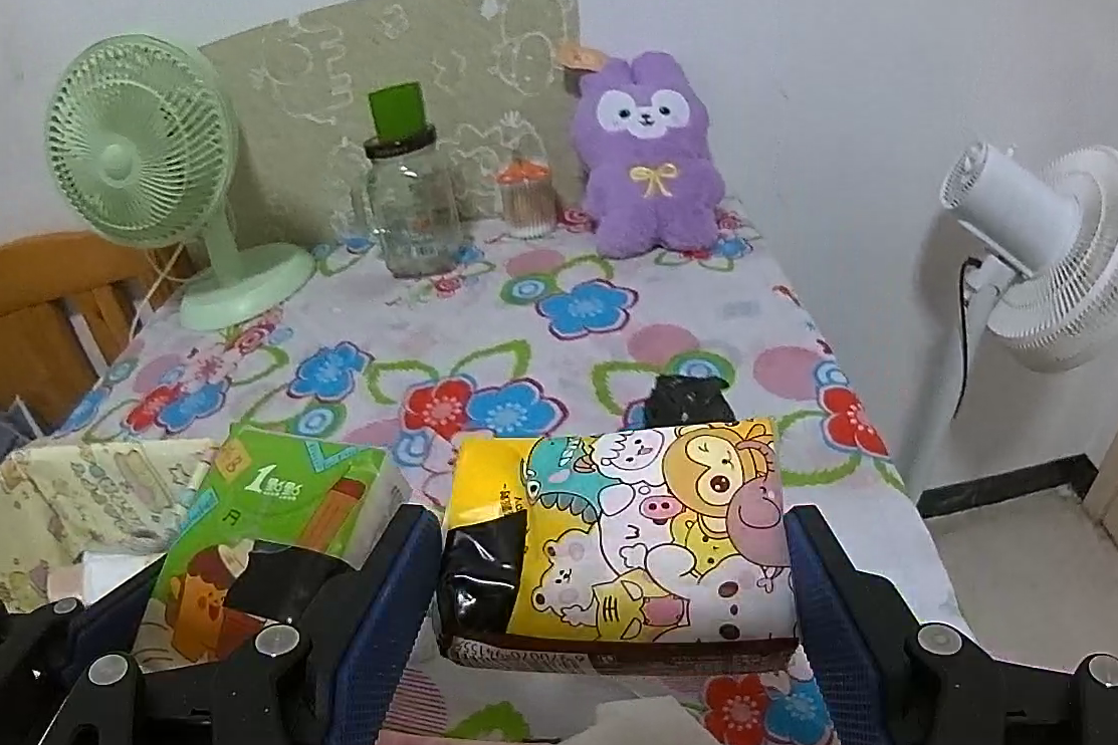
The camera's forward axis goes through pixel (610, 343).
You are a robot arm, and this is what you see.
Input: camera frame is x right, y down, z forward. where is the purple plush toy, in inches?
Output: 1.7, -6.2, 22.2
Input: Hey, could you tell me where the white fan sits relative to the gripper camera? Give me x, y, z in inches, with the axes defined as x right, y down, z forward.
Output: 20.5, -5.5, 21.2
Input: camera frame is x right, y down, z forward. where is the yellow cartoon tissue pack, in inches?
Output: 0.1, 1.4, 4.3
